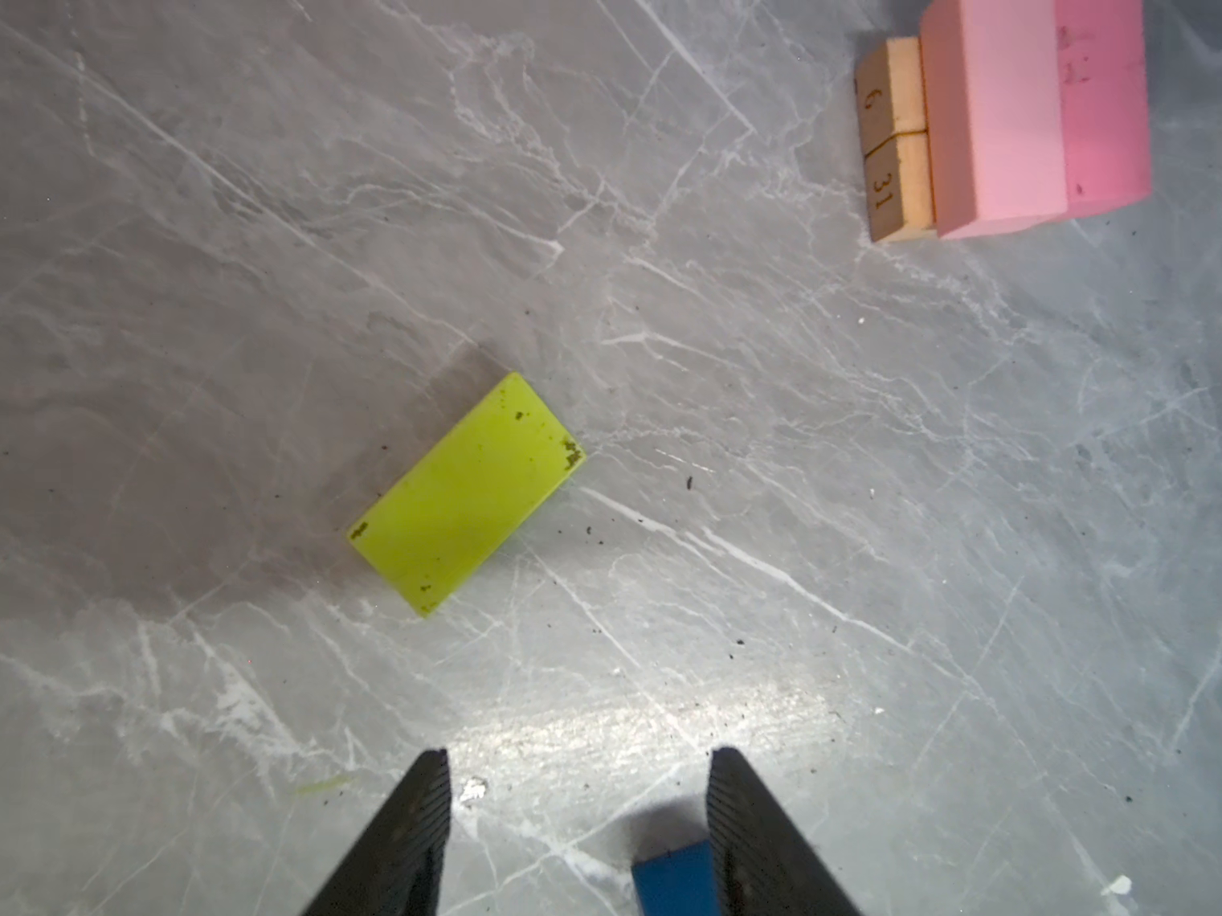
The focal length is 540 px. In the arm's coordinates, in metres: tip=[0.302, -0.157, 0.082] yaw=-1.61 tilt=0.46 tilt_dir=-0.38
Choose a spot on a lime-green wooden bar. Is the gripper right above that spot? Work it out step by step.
Lime-green wooden bar: at (466, 493)
Spot straight below the gripper: (537, 645)
Offset right in the image ≈ -0.020 m
Offset up in the image ≈ 0.045 m
Image right, in the arm's axes = (cos(yaw), sin(yaw)) = (cos(-1.61), sin(-1.61)) = (-0.039, -0.999)
Image up, in the arm's axes = (-sin(yaw), cos(yaw)) = (0.999, -0.039)
Move = offset right × image right + offset up × image up = -0.020 × (-0.039, -0.999) + 0.045 × (0.999, -0.039) = (0.046, 0.018) m
Goal = tip + move = (0.302, -0.157) + (0.046, 0.018) = (0.348, -0.139) m
Length of the move = √(0.046² + 0.018²) = 0.049 m
Lined up (within 0.02 m)? 0.049 ≥ 0.02, so no
